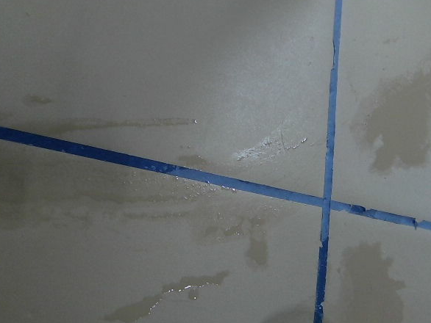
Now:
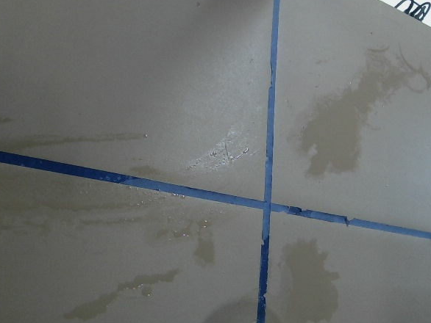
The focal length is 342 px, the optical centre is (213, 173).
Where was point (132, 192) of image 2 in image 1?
[179, 184]
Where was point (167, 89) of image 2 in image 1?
[218, 70]
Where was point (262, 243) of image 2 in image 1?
[321, 245]
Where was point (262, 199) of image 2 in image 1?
[321, 195]
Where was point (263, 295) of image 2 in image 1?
[320, 304]
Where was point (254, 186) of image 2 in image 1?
[312, 180]
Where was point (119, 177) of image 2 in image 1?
[165, 166]
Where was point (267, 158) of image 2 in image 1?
[327, 150]
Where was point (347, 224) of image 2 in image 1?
[415, 226]
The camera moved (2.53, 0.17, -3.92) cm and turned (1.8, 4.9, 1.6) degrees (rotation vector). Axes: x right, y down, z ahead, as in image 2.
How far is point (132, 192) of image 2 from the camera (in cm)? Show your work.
Same point in image 1: (179, 184)
Lens distortion: small
Without the rotation = (179, 184) rotated by (-1.8, -4.9, -1.6) degrees = (150, 196)
Parallax in x = 150 - 132 = 18 px
Pixels from centre = 150 - 213 = -63 px
Depth = (focal length · move right - pixels from centre · move ahead) / parallax = (342 · 2.53 - (-63) · (-3.92)) / 18 = (865.26 - 246.96) / 18 = 618.3 / 18 = 34.3 cm
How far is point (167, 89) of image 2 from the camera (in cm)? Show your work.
Same point in image 1: (218, 70)
Lens distortion: small
Without the rotation = (218, 70) rotated by (-1.8, -4.9, -1.6) degrees = (186, 82)
Parallax in x = 186 - 167 = 19 px
Pixels from centre = 186 - 213 = -27 px
Depth = (focal length · move right - pixels from centre · move ahead) / parallax = (342 · 2.53 - (-27) · (-3.92)) / 19 = (865.26 - 105.84) / 19 = 759.42 / 19 = 40.0 cm
